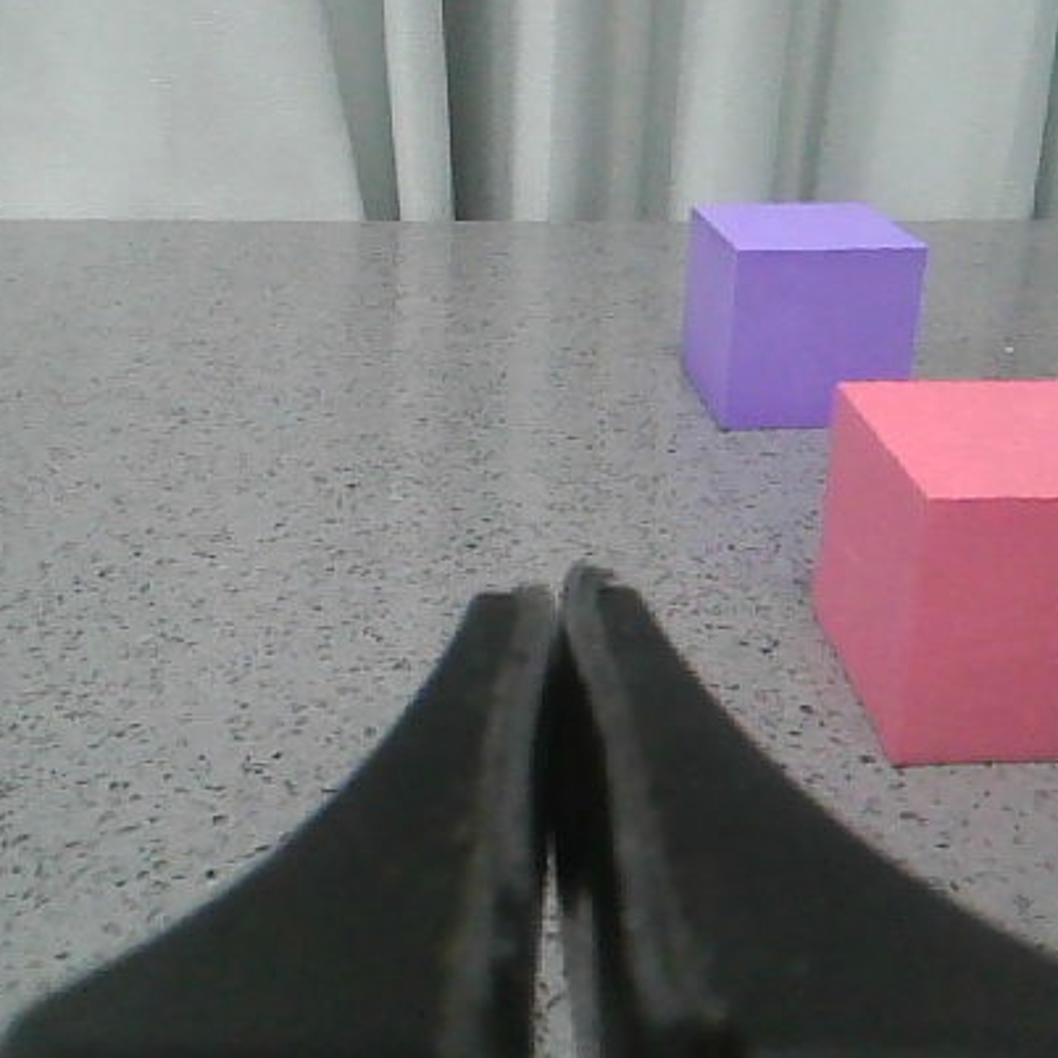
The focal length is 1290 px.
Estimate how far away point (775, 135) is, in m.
0.683
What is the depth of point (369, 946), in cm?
6.2
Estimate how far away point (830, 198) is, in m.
0.713
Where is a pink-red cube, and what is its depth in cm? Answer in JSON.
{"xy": [1027, 548], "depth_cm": 24.1}
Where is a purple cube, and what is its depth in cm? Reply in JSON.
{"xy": [804, 293], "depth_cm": 39.7}
